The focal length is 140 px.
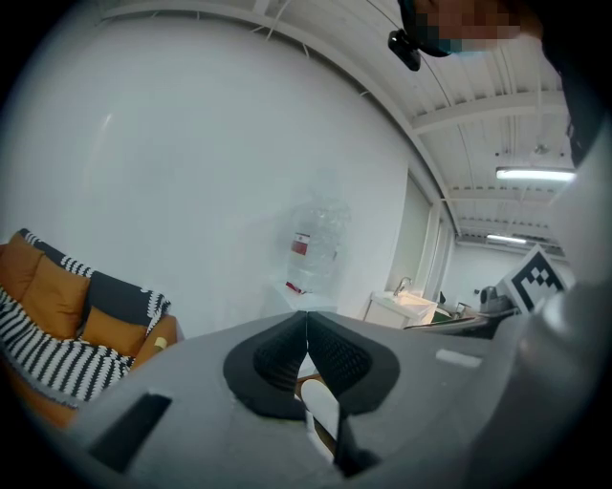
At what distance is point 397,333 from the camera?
6.8 cm

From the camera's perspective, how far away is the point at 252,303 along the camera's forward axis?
808 millimetres

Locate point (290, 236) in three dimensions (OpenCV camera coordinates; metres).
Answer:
(-0.101, -0.034, 0.875)

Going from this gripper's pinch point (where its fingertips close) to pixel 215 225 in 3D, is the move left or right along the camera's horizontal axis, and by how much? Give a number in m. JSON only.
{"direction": "left", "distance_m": 0.478}

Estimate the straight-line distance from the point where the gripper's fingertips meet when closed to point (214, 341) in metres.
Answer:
0.08

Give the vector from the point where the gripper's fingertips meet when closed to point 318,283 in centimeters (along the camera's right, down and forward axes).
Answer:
(5.5, 16.4, 63.0)

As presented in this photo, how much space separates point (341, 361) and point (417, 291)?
3415 millimetres

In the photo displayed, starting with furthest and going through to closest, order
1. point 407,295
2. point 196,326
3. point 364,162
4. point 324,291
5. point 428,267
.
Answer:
point 428,267
point 407,295
point 364,162
point 324,291
point 196,326

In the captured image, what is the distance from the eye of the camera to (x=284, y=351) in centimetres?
8.1

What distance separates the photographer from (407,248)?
203.7cm

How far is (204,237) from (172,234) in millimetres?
167

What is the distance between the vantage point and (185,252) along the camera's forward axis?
612mm

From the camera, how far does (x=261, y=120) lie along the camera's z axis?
70.3cm

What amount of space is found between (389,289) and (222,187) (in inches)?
88.74

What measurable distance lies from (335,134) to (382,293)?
1592 millimetres

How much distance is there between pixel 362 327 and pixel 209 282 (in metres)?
0.84

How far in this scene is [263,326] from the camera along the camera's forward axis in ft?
0.28

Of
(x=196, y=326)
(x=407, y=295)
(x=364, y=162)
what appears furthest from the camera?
(x=407, y=295)

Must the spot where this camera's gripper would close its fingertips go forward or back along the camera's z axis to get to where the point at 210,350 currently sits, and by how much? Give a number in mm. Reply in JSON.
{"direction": "back", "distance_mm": 56}

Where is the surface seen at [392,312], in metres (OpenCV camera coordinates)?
(0.787, 0.654, 1.138)

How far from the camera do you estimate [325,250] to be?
69.7 centimetres

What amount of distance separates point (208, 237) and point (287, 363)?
76.9cm

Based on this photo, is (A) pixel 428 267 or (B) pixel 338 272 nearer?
(B) pixel 338 272

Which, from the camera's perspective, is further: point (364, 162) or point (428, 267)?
point (428, 267)

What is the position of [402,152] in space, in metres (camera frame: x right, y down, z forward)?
(1.218, -1.149, 1.480)

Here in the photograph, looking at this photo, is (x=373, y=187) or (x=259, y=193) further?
(x=373, y=187)

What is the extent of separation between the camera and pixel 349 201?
1081 millimetres
